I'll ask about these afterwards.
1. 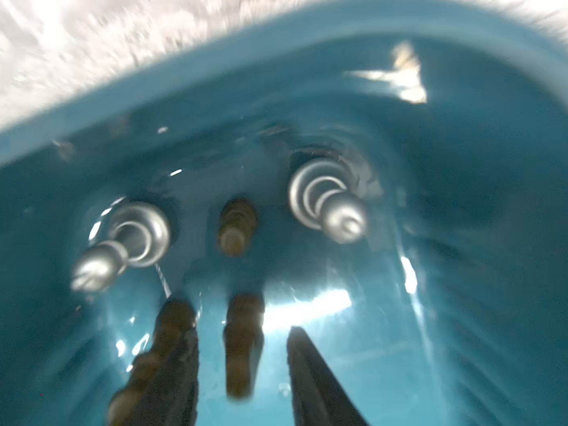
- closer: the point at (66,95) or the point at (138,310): point at (66,95)
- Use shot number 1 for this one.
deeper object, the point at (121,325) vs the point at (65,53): point at (121,325)
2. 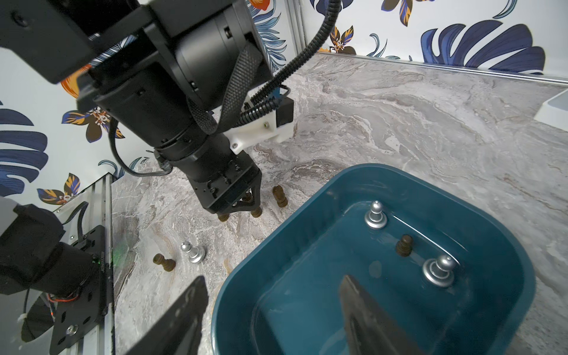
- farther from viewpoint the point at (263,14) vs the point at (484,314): point at (263,14)
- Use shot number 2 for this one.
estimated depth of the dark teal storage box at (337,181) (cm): 24
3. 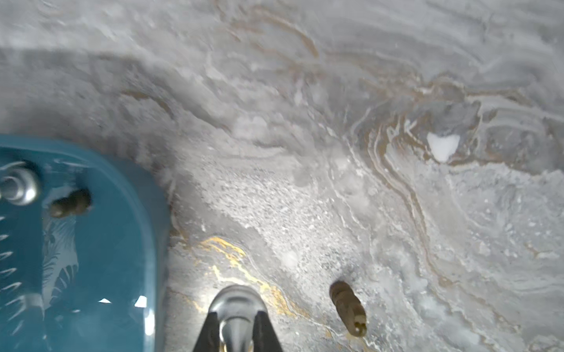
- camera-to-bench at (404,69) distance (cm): 19
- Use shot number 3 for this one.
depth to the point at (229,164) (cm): 18
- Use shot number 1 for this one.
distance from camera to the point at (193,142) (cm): 10
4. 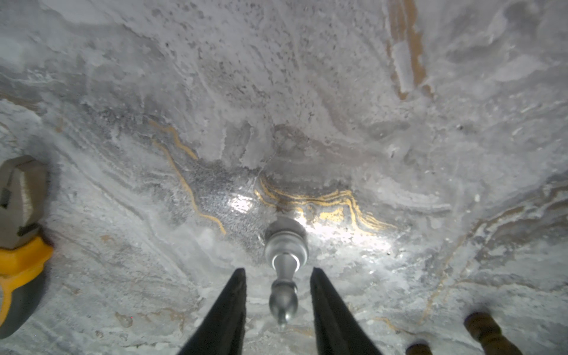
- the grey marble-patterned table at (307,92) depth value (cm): 9
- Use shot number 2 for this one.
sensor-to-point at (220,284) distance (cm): 27
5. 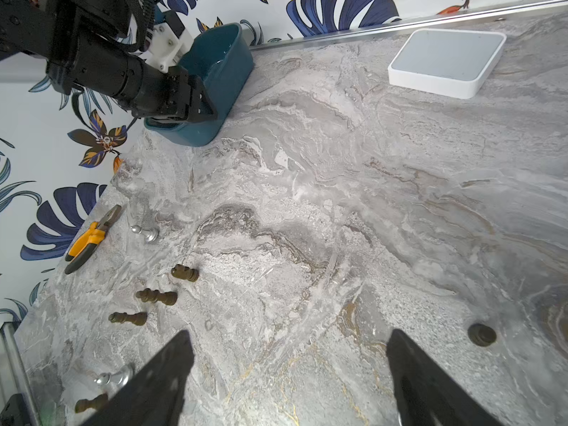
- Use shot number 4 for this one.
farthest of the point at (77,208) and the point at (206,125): point at (77,208)
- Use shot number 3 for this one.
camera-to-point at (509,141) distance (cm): 21
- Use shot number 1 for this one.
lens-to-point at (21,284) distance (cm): 8
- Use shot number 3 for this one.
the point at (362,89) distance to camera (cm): 19
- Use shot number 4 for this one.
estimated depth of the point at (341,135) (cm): 9
